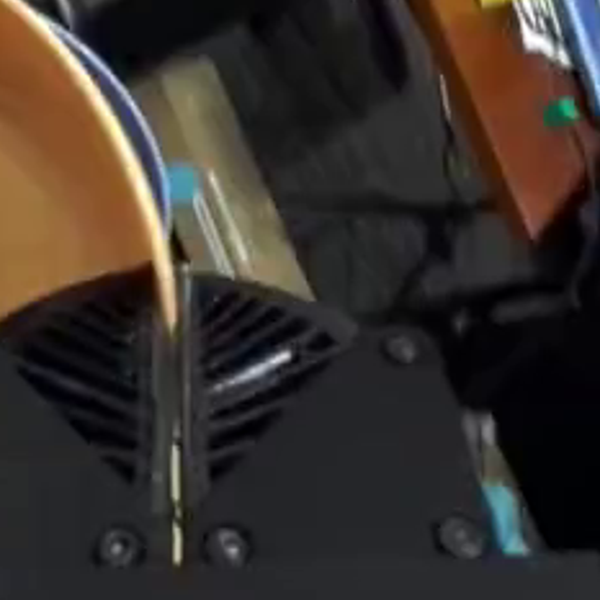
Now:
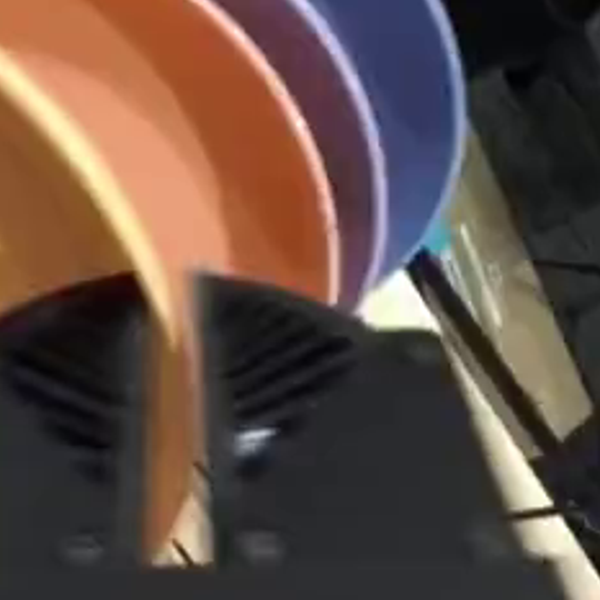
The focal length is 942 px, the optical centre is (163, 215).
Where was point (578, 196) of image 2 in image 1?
[311, 134]
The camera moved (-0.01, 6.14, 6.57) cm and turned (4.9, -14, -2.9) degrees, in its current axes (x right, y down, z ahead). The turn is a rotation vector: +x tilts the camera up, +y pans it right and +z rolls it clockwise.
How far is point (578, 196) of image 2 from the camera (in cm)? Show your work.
In image 1: (311, 134)
Lens distortion: small
Corrected for the turn = (311, 134) rotated by (-4.9, 14, 2.9) degrees = (563, 226)
Parallax in y = 226 - 196 = 30 px
Pixels from centre = 226 - 215 = 11 px
Depth = (focal length × move down - pixels from centre × move ahead) / parallax = (942 × 6.14 - 11 × 6.57) / 30 = (5783.88 - 72.27) / 30 = 5711.61 / 30 = 190.4 cm
